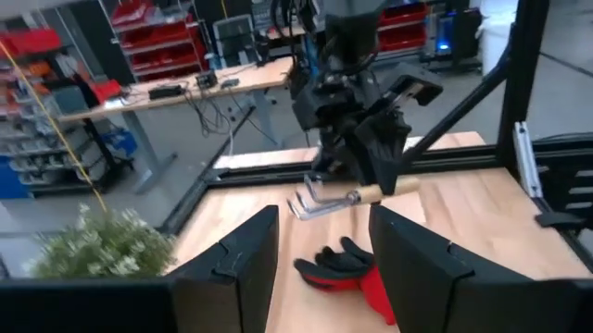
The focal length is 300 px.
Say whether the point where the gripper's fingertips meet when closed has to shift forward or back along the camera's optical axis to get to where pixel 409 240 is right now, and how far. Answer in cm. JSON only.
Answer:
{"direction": "back", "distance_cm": 3.4}

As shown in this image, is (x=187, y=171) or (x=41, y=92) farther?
(x=187, y=171)

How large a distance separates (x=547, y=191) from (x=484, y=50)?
3442 millimetres

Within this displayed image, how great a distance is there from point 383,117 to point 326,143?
8.0 cm

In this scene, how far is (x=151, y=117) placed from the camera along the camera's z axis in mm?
4654

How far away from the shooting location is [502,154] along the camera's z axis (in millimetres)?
655

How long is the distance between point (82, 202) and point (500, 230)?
3.275 meters

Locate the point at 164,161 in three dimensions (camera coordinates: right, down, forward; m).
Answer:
(-1.393, -0.083, 3.098)

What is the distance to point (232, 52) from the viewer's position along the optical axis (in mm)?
3597

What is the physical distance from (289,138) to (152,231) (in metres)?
2.644

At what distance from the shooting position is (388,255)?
87 mm

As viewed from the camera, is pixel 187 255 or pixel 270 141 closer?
pixel 187 255

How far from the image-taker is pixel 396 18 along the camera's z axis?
423.4 centimetres

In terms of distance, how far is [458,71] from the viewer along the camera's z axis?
381.0 cm

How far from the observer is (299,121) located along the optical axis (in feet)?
1.132

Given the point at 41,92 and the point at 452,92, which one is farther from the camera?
the point at 452,92

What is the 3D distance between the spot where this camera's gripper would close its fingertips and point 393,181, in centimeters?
22.1

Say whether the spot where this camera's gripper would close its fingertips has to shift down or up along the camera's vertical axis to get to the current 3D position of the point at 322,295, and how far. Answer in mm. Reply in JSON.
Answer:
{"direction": "down", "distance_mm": 183}

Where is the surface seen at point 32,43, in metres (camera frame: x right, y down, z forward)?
(-2.007, -0.956, 2.241)

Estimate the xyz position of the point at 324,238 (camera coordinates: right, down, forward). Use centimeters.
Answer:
(5.1, 13.5, 58.9)

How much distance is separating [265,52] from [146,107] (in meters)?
1.058

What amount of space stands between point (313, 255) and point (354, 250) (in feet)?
0.302

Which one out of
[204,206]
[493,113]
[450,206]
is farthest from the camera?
[493,113]

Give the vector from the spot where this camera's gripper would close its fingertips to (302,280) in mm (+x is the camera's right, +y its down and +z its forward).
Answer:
(-4, 171, 402)

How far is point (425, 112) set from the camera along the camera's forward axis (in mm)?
3016

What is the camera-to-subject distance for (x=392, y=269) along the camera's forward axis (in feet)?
0.279

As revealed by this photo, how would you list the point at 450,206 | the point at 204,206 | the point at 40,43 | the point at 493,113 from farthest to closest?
the point at 493,113 > the point at 40,43 > the point at 204,206 > the point at 450,206
